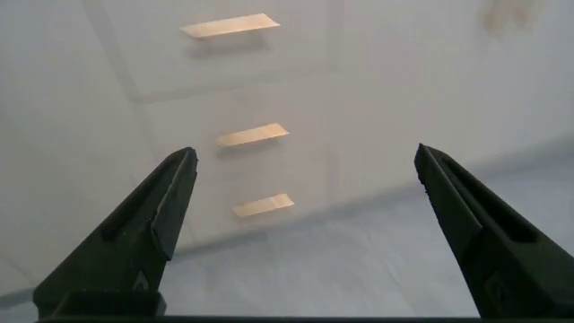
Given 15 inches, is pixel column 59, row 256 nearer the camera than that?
no
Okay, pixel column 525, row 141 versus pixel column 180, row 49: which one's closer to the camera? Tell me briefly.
Pixel column 180, row 49, by the look of it.
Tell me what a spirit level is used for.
A spirit level is used to check whether a surface is perfectly horizontal or vertical.
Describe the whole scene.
The view looks past two black gripper jaws at a tilted, whitish cabinet front. Three light tan strips that look like handles run down it one above another, and a blurry tan patch shows near the top right. A plain pale grey floor fills the lower part of the view.
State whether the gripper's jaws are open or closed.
The gripper's jaws are spread wide open.
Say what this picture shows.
A robot gripper's black jaws point toward a pale cabinet front with three light tan, handle-like strips on it.
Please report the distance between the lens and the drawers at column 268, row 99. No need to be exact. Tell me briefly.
That's 26 inches.
